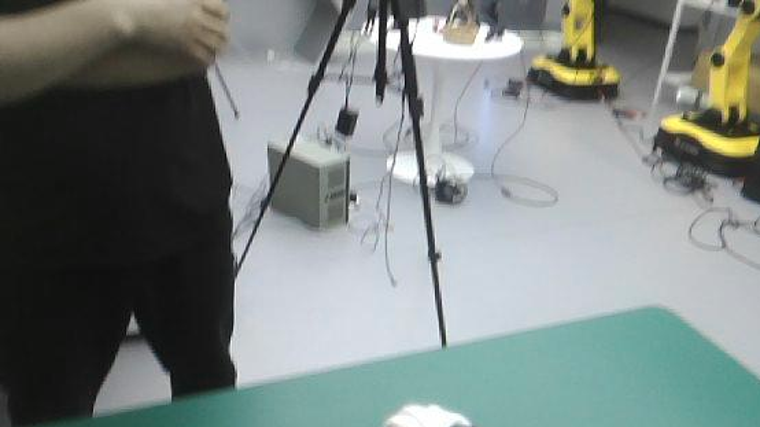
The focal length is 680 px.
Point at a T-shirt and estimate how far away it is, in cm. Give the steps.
Position in the image: (117, 179)
Opposite edges: (102, 91), (119, 263)
Size in pixels = √((119 - 102)² + (263 - 91)²) = 173 px
True size ≈ 24.5 cm
Distance = focal length × true size / size in pixels = 680 × 24.5 / 173 = 96.3 cm
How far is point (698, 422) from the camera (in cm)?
90.2
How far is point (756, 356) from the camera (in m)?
2.168
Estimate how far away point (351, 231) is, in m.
2.562
